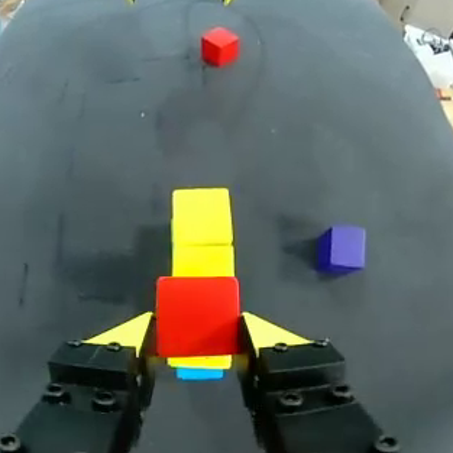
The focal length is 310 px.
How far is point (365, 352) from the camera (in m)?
0.203
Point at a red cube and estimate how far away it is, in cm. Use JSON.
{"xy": [219, 42], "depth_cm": 29.9}
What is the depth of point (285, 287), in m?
0.228
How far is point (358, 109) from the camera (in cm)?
30.2
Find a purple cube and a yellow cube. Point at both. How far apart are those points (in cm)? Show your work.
Purple cube: pixel (342, 245), depth ≈ 20.9 cm
Yellow cube: pixel (203, 223), depth ≈ 15.5 cm
Gap across the image ≈ 10.8 cm
Depth gap = 20.9 - 15.5 = 5.4 cm
Straight-line distance = √(gap across the image² + depth gap²) = √(10.8² + 5.4²) = 12.1 cm
